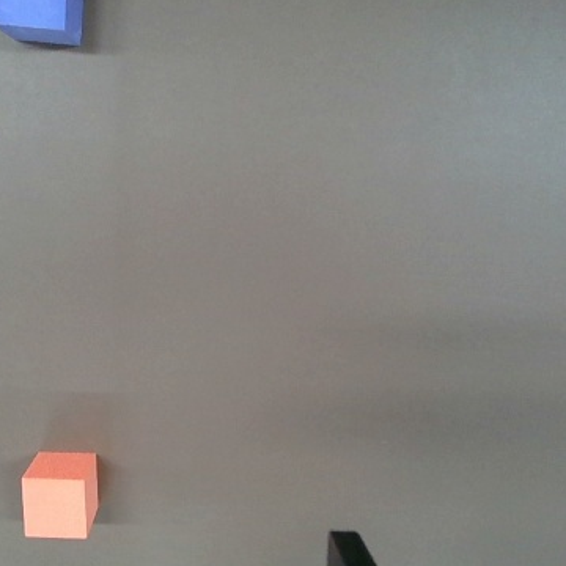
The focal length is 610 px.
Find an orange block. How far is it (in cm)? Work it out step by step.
Position in the image: (58, 481)
Edge pixels: (59, 453), (59, 536)
Apparent size = 536 − 453 = 83 px
Actual size ≈ 8.1 cm
Depth = focal length × actual size / apparent size = 610 × 8.1 / 83 = 59.5 cm
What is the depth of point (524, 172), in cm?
55.1
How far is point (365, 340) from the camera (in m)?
0.59
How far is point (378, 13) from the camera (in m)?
0.52
